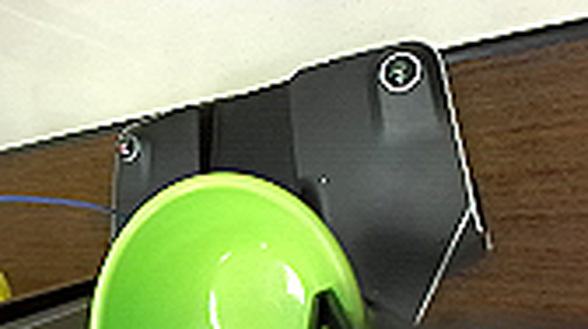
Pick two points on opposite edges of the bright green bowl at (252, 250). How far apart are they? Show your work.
Physical size: about 11.2 cm
Edges: (110, 250), (341, 250)
Apparent size = 341 - 110 = 231 px
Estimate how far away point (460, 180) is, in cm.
39.3
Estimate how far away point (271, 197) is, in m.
0.172
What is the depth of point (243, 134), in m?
0.599
